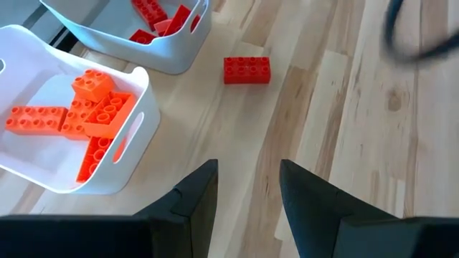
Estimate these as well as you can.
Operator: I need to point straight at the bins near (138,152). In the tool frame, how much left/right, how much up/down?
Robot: Left by 4.7in, down by 2.4in.
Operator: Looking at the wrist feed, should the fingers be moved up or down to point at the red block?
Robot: Up.
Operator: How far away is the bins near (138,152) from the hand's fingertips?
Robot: 7.9in.
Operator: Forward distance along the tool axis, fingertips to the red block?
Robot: 8.9in.
